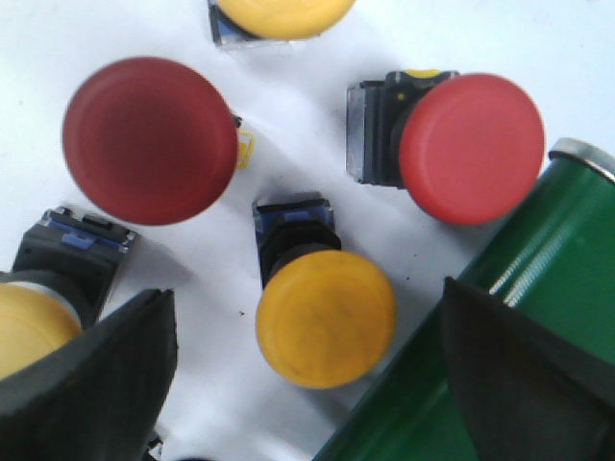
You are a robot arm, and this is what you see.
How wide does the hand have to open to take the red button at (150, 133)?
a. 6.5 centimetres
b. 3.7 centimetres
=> b
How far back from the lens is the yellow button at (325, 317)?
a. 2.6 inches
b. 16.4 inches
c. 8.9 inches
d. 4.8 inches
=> d
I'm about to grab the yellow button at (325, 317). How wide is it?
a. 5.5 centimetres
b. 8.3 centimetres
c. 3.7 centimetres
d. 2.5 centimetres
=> c
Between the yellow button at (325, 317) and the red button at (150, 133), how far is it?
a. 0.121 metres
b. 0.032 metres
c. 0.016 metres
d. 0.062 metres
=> d
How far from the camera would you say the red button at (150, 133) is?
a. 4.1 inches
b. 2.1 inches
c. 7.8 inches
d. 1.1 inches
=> a
